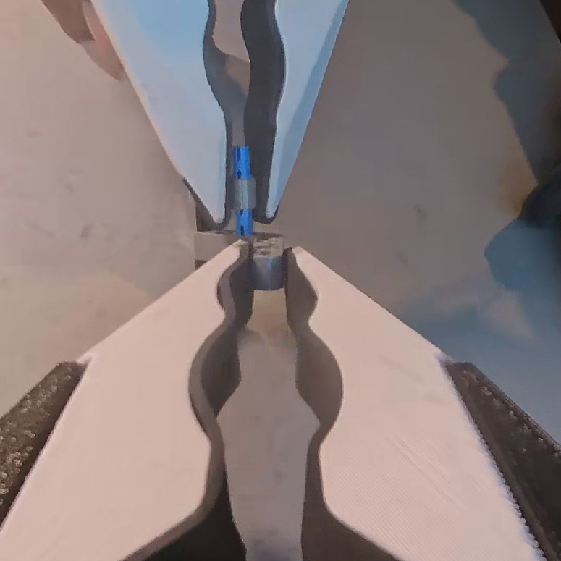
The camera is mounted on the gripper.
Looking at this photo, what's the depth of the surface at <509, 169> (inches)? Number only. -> 9.4
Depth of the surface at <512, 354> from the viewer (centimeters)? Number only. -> 19.8
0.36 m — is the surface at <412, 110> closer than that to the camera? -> yes
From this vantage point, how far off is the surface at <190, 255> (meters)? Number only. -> 0.187
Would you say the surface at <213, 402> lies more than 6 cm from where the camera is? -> yes
